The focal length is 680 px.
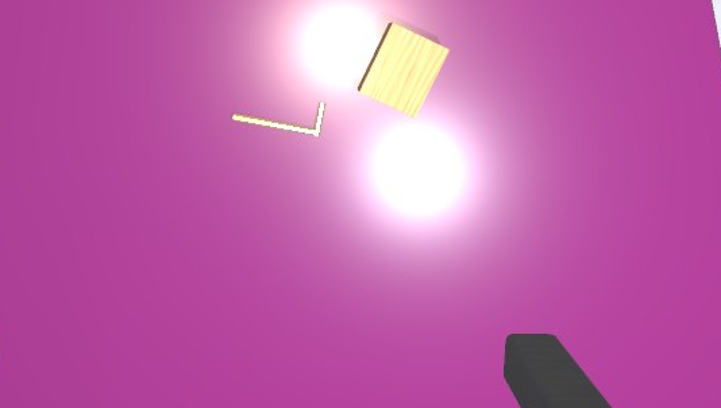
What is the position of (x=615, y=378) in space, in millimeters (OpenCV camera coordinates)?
(134, 92, 377)

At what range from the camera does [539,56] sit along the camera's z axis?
33.3 cm

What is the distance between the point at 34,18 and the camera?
0.313 meters

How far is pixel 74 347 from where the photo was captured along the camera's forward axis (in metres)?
0.356

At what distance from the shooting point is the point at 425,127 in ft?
1.109

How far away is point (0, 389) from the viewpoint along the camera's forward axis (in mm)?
359

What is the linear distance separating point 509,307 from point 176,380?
181mm

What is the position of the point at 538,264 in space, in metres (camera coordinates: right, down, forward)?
(0.090, 0.030, 0.359)

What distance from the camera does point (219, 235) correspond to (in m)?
0.345

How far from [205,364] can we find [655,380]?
23.8 centimetres

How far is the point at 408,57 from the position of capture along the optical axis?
0.310 meters

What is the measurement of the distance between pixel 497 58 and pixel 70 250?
23.6 centimetres

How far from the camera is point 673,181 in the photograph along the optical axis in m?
0.352

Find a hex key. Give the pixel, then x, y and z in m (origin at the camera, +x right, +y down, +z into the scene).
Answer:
(286, 126), at (-0.036, -0.038, 0.331)

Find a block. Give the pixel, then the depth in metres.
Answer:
[403, 69], 0.311 metres
